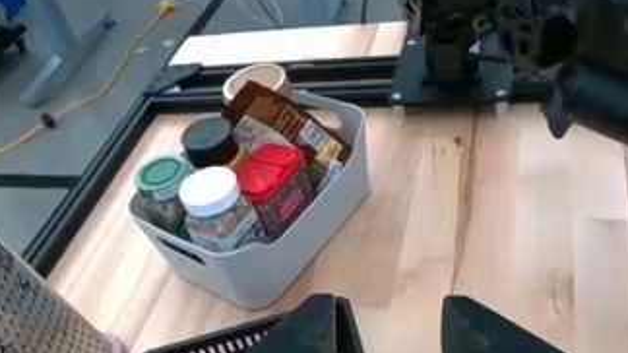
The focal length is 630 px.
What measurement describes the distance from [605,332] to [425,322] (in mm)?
130

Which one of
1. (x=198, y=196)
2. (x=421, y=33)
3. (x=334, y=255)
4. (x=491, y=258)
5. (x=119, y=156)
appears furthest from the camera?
(x=119, y=156)

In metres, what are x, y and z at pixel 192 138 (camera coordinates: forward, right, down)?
(0.529, -0.100, -0.031)

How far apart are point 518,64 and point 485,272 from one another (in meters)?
0.169

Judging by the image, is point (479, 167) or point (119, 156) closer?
point (479, 167)

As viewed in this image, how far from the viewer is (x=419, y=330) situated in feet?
1.550

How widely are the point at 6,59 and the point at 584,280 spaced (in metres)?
3.174

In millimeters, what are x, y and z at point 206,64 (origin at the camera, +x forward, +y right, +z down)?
(843, -141, -145)

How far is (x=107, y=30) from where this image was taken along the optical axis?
311.9 cm

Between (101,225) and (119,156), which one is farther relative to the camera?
(119,156)

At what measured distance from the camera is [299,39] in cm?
85.0

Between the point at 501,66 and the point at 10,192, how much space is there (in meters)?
2.051

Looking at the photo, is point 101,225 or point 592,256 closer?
point 592,256

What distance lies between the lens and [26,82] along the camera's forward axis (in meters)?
2.860

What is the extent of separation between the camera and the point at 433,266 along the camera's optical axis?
0.516 metres

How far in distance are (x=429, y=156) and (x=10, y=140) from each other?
90.65 inches

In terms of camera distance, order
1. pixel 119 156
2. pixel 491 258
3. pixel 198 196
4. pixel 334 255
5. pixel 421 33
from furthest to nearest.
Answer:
pixel 119 156 → pixel 421 33 → pixel 334 255 → pixel 491 258 → pixel 198 196

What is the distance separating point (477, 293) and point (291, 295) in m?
0.154

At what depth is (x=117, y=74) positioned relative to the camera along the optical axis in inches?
108.64

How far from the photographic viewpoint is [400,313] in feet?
1.604

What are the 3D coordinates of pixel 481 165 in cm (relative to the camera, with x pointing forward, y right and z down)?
(59.6, 16.0, -1.0)

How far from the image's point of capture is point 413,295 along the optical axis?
49.9 centimetres

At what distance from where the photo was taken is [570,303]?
0.460 metres
